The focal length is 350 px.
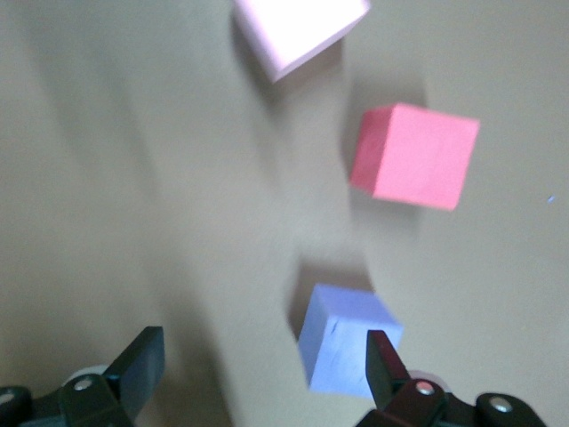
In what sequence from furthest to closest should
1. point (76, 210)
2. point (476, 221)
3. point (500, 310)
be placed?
point (500, 310) → point (476, 221) → point (76, 210)

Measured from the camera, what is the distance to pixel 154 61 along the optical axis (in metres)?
0.25

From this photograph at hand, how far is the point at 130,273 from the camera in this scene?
28.1 centimetres

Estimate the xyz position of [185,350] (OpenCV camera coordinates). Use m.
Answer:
(-0.090, 0.118, 0.303)

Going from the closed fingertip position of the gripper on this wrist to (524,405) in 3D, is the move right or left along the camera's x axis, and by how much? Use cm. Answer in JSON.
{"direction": "right", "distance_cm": 7.7}

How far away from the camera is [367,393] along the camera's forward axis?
26.2 centimetres

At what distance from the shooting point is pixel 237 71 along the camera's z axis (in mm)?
254

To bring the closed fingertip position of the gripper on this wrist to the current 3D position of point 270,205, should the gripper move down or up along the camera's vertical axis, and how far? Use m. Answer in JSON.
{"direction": "up", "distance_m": 0.072}

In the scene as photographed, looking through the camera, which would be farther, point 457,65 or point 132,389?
point 457,65

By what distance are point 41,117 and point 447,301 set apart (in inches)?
14.47

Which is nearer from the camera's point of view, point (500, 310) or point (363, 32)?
point (363, 32)

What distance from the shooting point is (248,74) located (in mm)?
255

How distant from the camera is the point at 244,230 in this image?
0.930ft

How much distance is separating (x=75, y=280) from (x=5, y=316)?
0.06 m

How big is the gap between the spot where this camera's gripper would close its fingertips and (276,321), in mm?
145

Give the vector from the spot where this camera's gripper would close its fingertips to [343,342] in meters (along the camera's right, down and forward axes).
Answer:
(0.051, 0.029, 0.086)

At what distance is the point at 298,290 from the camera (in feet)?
0.99

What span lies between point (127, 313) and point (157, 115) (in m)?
0.17

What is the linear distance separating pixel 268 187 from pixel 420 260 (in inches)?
5.90

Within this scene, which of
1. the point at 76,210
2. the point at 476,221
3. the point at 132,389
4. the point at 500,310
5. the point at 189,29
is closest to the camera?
the point at 132,389

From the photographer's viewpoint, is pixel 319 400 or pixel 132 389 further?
pixel 319 400

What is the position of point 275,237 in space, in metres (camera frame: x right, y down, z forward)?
(-0.010, 0.016, 0.288)

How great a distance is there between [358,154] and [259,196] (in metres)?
0.09

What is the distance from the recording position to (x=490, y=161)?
0.29 meters

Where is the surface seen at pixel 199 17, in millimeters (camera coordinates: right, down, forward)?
(-62, -142, 243)

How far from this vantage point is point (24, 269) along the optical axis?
0.27m

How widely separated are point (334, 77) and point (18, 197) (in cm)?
25.7
